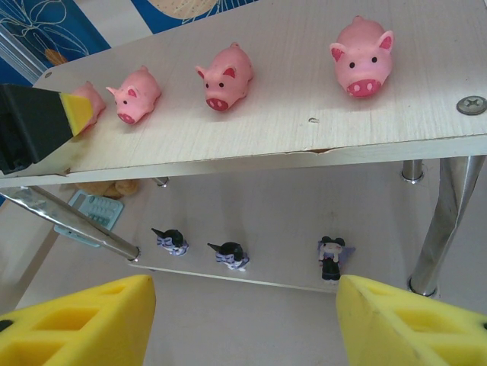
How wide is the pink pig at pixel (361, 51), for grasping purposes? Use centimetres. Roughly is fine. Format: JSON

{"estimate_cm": 3}

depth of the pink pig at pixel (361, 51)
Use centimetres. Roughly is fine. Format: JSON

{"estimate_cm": 16}

